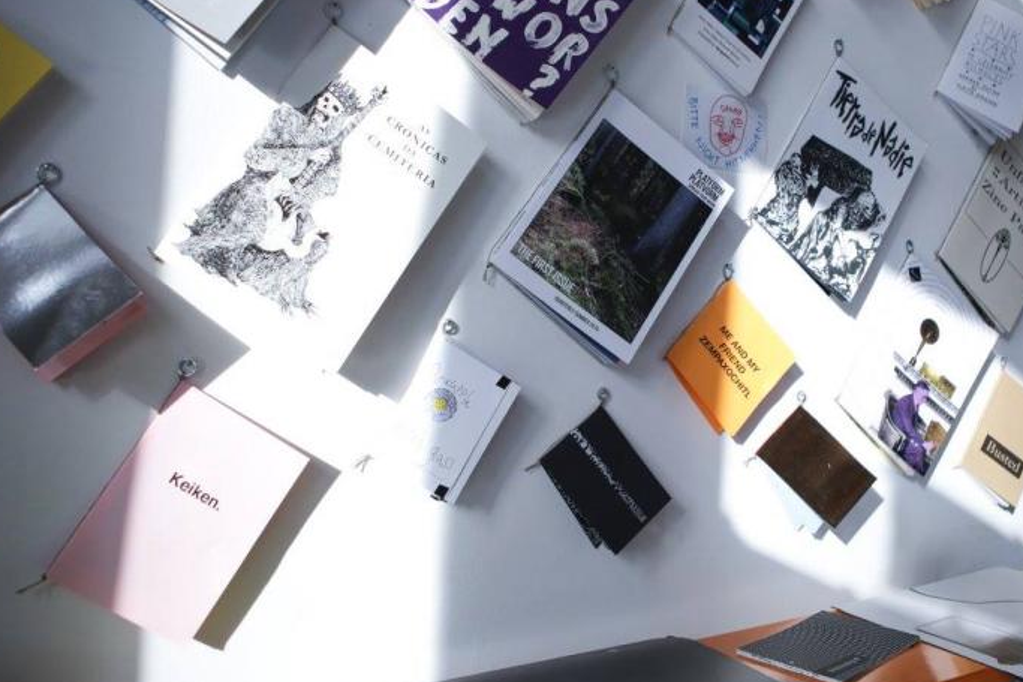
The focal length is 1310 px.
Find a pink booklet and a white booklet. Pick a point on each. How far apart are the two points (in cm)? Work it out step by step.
Pink booklet: at (178, 517), depth ≈ 103.1 cm
White booklet: at (315, 207), depth ≈ 109.5 cm
Difference across the image ≈ 26.3 cm
Depth difference = 109.5 - 103.1 = 6.4 cm
Distance = √(difference across the image² + depth difference²) = √(26.3² + 6.4²) = 27.1 cm
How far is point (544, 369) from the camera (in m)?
1.23
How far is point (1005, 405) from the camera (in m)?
1.63
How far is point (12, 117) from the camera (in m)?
0.99
